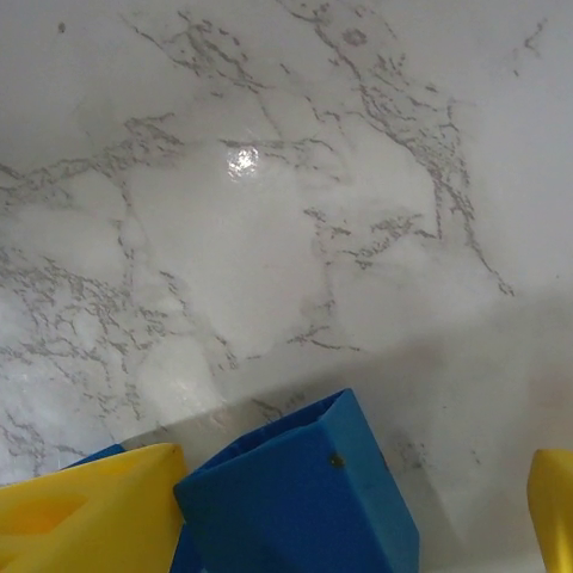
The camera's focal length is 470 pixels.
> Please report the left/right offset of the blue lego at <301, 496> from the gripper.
1.0 centimeters to the left
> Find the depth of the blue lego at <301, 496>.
8.2 centimeters
